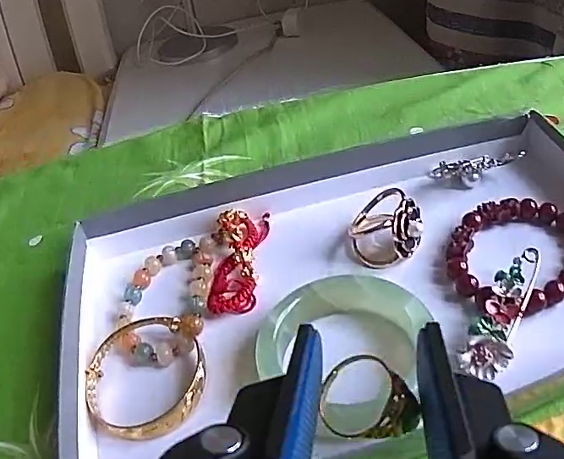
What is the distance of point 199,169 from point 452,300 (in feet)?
0.618

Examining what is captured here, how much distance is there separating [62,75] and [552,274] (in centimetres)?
93.2

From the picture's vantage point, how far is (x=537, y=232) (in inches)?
10.35

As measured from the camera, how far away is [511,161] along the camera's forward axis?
30.8 centimetres

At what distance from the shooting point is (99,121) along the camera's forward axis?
796mm

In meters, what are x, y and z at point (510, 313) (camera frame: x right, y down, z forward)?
(0.100, 0.038, 0.214)

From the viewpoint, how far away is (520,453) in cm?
7.0

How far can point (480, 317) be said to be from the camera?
0.755ft

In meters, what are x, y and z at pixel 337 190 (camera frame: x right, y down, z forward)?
(0.033, -0.023, 0.305)

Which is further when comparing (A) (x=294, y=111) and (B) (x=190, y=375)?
(A) (x=294, y=111)

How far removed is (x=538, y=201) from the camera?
28.0cm

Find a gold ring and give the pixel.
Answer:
(373, 395)

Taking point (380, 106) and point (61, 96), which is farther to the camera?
point (61, 96)

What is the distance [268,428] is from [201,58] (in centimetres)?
85.5

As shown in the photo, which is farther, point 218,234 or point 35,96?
point 35,96

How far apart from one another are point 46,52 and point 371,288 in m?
0.945

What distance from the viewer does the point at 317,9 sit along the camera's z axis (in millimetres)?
969

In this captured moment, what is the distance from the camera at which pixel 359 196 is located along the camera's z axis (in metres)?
0.305
